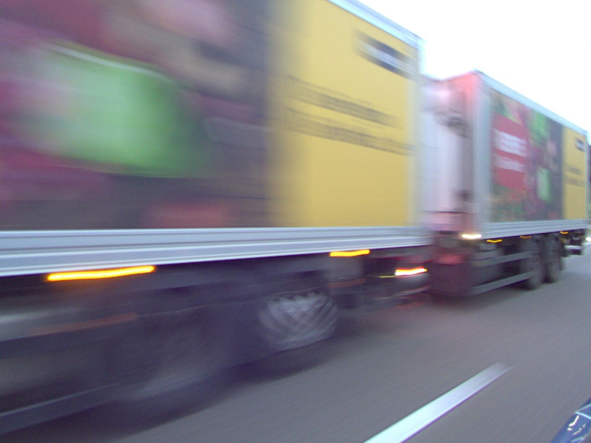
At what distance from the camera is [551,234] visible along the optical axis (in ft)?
31.1

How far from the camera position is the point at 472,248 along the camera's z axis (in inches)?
264

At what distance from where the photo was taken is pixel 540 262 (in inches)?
348

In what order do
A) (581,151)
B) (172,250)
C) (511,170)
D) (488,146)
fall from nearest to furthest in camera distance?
1. (172,250)
2. (488,146)
3. (511,170)
4. (581,151)

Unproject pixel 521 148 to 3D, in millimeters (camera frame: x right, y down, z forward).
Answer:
(4146, -1296, 7720)

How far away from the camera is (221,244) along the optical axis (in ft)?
9.68

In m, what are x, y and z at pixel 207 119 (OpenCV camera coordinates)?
(-0.67, -0.75, 3.00)

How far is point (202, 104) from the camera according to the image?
116 inches

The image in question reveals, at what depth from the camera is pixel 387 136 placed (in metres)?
4.63

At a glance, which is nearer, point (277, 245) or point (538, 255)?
point (277, 245)

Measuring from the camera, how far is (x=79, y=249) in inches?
89.3

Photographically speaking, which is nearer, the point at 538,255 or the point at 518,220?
the point at 518,220

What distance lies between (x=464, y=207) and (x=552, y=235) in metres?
4.06

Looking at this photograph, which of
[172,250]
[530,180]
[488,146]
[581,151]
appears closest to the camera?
[172,250]

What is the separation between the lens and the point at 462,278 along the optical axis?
6.78m

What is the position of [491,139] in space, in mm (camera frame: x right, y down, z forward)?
(3144, -1275, 6711)

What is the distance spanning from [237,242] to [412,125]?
3.00m

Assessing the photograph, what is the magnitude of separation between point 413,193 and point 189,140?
3.10 meters

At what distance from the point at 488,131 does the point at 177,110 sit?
5.55 metres

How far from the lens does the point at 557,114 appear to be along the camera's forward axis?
30.2ft

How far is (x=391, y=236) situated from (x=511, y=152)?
4.06 metres

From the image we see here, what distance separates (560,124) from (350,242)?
8125 millimetres

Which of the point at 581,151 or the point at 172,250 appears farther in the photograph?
the point at 581,151
